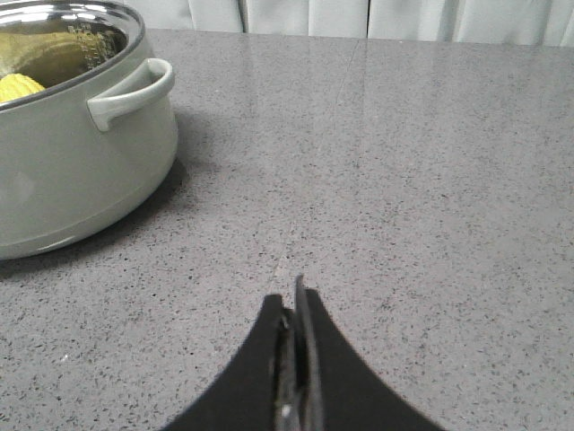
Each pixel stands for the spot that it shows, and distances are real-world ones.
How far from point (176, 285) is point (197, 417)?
0.900ft

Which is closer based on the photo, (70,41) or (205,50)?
(70,41)

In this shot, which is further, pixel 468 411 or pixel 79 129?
pixel 79 129

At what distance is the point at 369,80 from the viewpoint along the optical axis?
1.870ft

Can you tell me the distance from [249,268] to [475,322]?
16.2 centimetres

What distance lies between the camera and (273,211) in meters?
0.386

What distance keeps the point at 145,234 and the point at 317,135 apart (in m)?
0.210

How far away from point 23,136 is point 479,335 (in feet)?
1.036

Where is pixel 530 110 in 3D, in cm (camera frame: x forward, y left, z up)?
(49.1, -27.1, 10.4)

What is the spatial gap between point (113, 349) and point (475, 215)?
295 millimetres

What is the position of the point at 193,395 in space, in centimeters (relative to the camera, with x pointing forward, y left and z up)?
(26.5, 5.4, -11.3)

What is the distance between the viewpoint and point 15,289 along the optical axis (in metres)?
0.334

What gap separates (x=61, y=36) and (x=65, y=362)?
0.313m

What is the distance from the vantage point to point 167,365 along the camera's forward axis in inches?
11.06

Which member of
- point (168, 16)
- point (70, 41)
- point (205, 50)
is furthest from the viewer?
point (168, 16)

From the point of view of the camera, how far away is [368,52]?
0.634 metres

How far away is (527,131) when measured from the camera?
462 mm

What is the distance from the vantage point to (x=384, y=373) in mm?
269

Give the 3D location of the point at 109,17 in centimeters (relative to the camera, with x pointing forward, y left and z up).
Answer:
(40.2, 15.7, 16.9)

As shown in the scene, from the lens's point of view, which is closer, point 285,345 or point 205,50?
point 285,345

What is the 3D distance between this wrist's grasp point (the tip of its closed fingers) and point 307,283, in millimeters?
210

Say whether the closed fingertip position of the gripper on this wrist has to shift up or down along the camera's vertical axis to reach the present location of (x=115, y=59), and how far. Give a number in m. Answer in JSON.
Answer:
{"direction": "up", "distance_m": 0.134}

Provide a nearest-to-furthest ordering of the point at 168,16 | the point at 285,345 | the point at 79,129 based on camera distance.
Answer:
the point at 285,345, the point at 79,129, the point at 168,16

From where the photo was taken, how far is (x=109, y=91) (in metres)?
0.307

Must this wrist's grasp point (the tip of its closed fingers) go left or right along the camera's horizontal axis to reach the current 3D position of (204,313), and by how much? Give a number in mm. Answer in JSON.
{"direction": "left", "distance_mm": 59}

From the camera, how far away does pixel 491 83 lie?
0.545 m

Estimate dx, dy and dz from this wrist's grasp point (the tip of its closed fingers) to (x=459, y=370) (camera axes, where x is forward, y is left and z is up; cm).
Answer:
(15.3, -10.3, -6.8)
